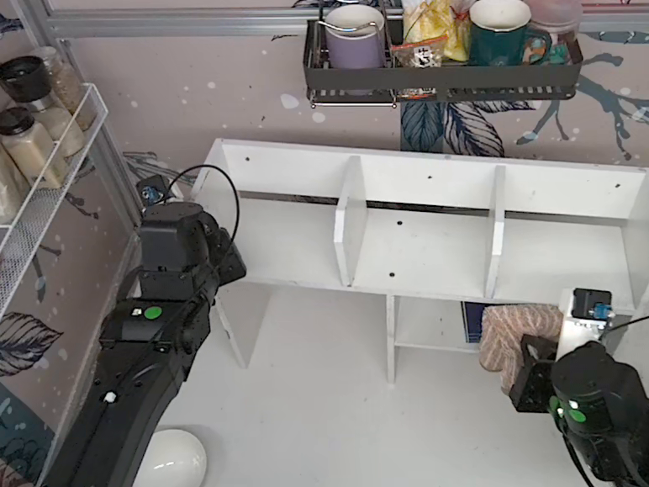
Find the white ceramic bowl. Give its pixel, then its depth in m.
(174, 471), 0.878 m
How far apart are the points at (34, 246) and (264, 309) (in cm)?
40.6
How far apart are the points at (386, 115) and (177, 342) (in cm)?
70.0
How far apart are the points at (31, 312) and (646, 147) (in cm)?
112.5
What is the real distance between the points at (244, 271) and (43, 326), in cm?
44.8
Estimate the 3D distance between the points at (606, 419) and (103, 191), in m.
1.03
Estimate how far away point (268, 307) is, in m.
1.10
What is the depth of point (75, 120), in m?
0.86
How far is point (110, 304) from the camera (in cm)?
115.7
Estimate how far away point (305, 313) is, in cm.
110.0
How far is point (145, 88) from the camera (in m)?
1.06
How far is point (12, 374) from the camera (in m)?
0.89
